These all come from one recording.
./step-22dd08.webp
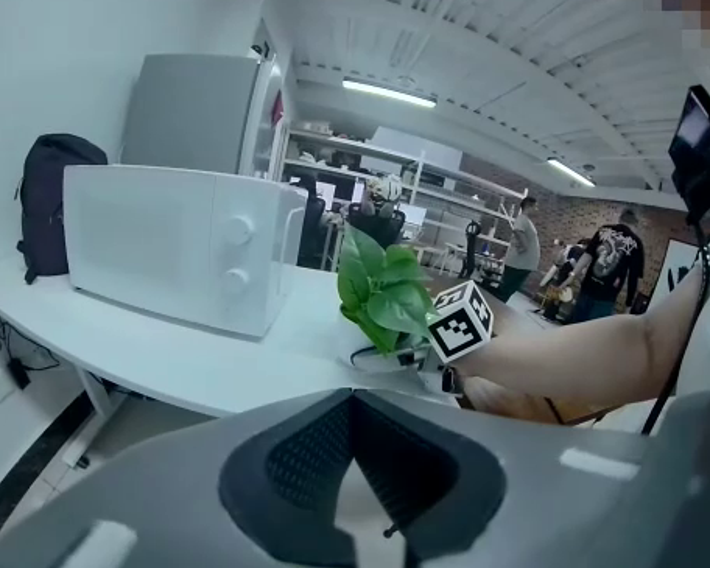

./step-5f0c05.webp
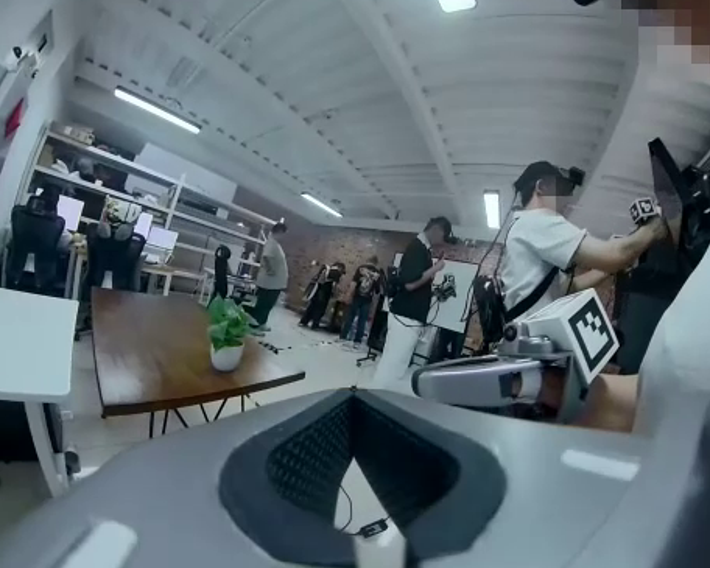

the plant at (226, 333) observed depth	59 centimetres.
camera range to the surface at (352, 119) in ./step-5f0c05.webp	236 centimetres.
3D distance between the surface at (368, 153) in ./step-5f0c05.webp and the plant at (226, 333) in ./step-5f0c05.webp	318 centimetres.
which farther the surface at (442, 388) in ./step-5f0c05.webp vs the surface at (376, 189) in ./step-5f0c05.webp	The surface at (376, 189) in ./step-5f0c05.webp.
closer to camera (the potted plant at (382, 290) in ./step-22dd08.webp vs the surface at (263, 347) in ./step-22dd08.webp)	The potted plant at (382, 290) in ./step-22dd08.webp.
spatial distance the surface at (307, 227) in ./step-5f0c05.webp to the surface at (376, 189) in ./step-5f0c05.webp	226 centimetres.
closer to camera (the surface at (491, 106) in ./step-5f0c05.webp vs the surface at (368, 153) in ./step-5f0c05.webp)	The surface at (491, 106) in ./step-5f0c05.webp.
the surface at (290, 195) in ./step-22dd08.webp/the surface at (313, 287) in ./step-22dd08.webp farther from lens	The surface at (313, 287) in ./step-22dd08.webp.
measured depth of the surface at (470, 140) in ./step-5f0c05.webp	220 centimetres.
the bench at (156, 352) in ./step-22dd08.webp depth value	27 centimetres.
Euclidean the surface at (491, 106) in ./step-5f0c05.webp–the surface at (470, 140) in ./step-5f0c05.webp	56 centimetres.
